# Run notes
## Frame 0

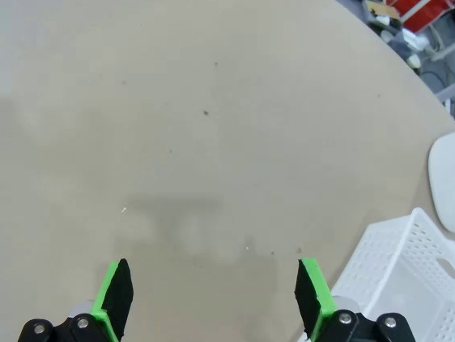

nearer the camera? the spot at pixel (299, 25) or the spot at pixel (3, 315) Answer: the spot at pixel (3, 315)
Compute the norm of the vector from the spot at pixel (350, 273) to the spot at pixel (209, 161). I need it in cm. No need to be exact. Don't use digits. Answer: seventeen centimetres
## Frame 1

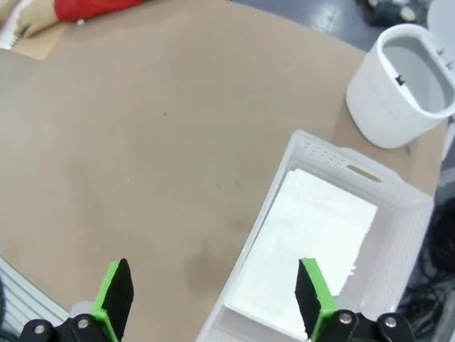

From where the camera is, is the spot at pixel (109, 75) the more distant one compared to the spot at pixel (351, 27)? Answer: no
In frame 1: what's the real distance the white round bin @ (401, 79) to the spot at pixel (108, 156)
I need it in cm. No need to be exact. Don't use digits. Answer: forty-two centimetres
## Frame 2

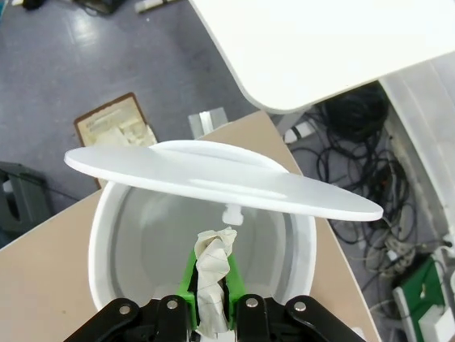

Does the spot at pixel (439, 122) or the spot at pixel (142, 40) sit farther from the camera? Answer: the spot at pixel (142, 40)
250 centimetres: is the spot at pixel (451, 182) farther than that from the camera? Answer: no
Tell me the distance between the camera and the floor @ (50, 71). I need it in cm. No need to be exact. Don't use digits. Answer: one hundred twenty centimetres
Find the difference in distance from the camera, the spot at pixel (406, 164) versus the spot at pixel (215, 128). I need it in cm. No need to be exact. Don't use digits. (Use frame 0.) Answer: four centimetres
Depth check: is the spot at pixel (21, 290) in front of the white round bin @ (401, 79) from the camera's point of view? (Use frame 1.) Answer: no
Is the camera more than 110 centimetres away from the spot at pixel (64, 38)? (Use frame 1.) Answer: no
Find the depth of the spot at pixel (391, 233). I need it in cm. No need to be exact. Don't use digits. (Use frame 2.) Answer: one hundred twenty-three centimetres
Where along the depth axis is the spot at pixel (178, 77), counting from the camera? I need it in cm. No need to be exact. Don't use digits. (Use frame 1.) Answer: forty-five centimetres
